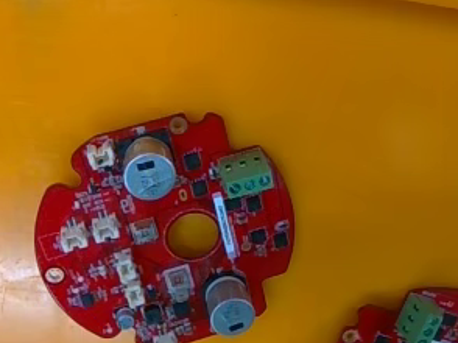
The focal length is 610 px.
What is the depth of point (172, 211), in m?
0.215
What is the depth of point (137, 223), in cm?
21.3
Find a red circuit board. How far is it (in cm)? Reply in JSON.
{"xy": [262, 239], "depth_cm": 22.6}
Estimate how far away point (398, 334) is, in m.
0.242
